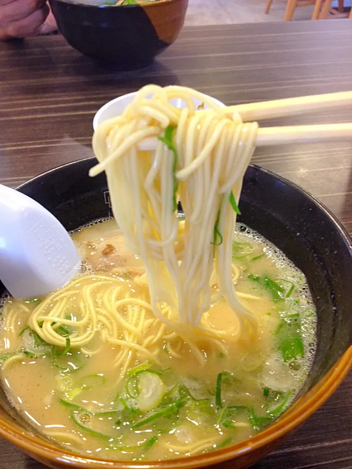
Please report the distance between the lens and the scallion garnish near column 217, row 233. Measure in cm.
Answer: Roughly 35.6 centimetres.
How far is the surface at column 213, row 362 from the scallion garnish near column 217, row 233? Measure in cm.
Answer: Around 9.8 centimetres.
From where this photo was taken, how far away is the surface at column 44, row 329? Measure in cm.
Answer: I'd estimate 42.6 centimetres.
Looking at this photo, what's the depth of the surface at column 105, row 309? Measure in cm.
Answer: That's 44.8 centimetres.
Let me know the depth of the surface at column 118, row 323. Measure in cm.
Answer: It's about 43.5 centimetres away.
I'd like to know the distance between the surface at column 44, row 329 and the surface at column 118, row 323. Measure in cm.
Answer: Around 5.1 centimetres.
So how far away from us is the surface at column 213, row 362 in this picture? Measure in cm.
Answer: The camera is 40.5 centimetres from the surface at column 213, row 362.
